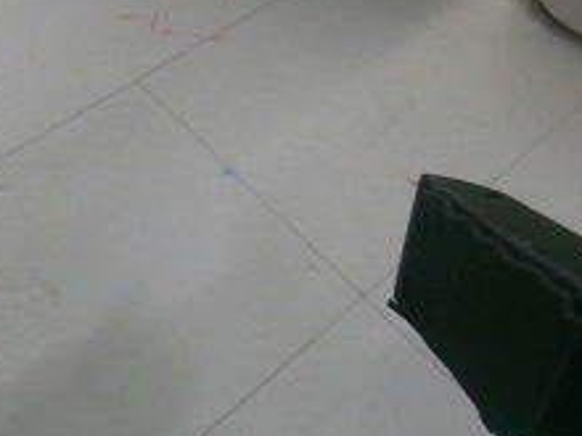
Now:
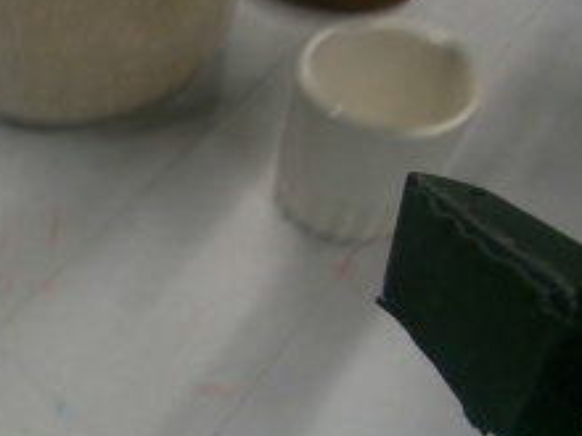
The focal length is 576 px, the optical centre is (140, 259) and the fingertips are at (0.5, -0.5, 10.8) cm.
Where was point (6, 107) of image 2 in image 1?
out of view
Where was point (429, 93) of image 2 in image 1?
out of view
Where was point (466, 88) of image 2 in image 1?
out of view
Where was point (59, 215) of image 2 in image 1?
out of view
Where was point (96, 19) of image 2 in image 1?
out of view
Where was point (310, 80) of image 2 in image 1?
out of view
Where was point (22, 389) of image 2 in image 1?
[178, 142]
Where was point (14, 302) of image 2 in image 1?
[174, 50]
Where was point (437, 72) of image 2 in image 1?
out of view
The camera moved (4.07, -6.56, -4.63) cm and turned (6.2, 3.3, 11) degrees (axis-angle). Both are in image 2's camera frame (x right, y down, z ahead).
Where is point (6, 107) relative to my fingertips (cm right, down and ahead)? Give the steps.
Match in image 1: out of view, so can't triangulate
Depth ≈ 26.9 cm
Right of the camera = (x - centre x) · depth / focal length = (6 - 140) · 26.9 / 576 = -6.3 cm
Down from the camera = (y - centre y) · depth / focal length = (107 - 259) · 26.9 / 576 = -7.1 cm
Offset = (right, down, depth) - fingertips = (-6.3, -7.1, 26.9) - (0.5, -0.5, 10.8) = (-6.8, -6.6, 16.1) cm
Between the fingers? no
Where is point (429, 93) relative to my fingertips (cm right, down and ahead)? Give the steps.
Match in image 1: out of view, so can't triangulate
Depth ≈ 22.1 cm
Right of the camera = (x - centre x) · depth / focal length = (429 - 140) · 22.1 / 576 = 11.1 cm
Down from the camera = (y - centre y) · depth / focal length = (93 - 259) · 22.1 / 576 = -6.4 cm
Offset = (right, down, depth) - fingertips = (11.1, -6.4, 22.1) - (0.5, -0.5, 10.8) = (10.6, -5.9, 11.3) cm
Between the fingers? no
